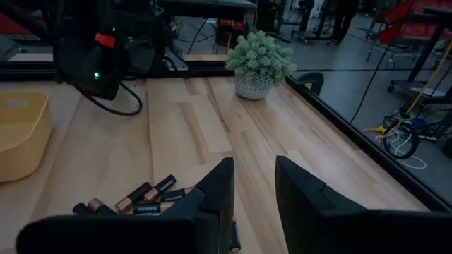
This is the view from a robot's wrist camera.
sideways move to the yellow tray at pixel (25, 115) (centimetres; use signs: + is left) = +34.9
the Duracell battery at pixel (124, 204) approach depth from the gripper tips (centimetres) = 13.5
the black-and-copper battery at pixel (174, 195) distance (gripper tips) (centimetres) = 22.1
estimated depth of the copper-topped battery at pixel (96, 205) (centimetres) = 27.3
forward distance from the gripper tips along the approach axis to the yellow tray (centimetres) = 26.7
the copper-topped battery at pixel (96, 205) sideways distance from gripper (centimetres; use signs: + is left) = +16.9
fingertip-to-Duracell battery at pixel (124, 204) lateral offset (centimetres; use signs: + is left) = +13.8
